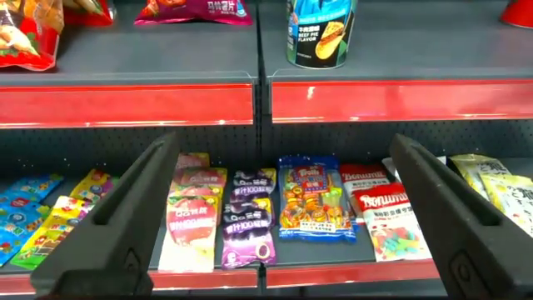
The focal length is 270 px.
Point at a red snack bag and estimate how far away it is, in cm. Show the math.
Pixel: (398, 242)
Endpoints: (378, 186), (404, 258)
Apparent size = sqrt((404 - 378)^2 + (258 - 186)^2) = 77 px
Real size ≈ 16.3 cm
Depth = focal length * real size / apparent size = 270 * 16.3 / 77 = 57.2 cm
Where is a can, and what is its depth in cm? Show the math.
Pixel: (321, 17)
Endpoints: (288, 33), (350, 34)
Apparent size = sqrt((350 - 288)^2 + (34 - 33)^2) = 62 px
Real size ≈ 6.1 cm
Depth = focal length * real size / apparent size = 270 * 6.1 / 62 = 26.6 cm
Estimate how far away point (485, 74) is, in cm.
26.0
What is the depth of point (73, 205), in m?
0.642
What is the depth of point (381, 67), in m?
0.270
